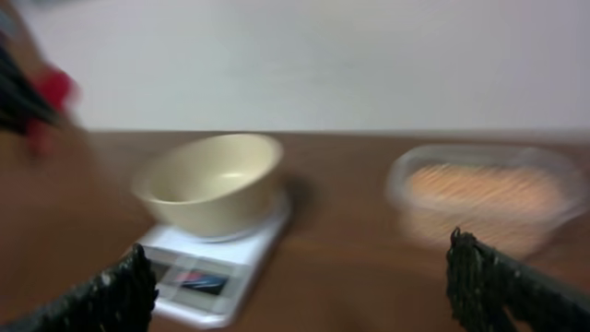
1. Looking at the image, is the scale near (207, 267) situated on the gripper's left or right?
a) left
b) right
a)
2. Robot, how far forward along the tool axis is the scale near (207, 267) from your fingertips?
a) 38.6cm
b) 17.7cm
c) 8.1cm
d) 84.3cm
b)
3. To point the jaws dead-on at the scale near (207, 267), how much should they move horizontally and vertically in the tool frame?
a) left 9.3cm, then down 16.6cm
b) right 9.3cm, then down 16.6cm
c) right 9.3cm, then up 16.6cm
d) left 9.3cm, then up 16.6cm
a)
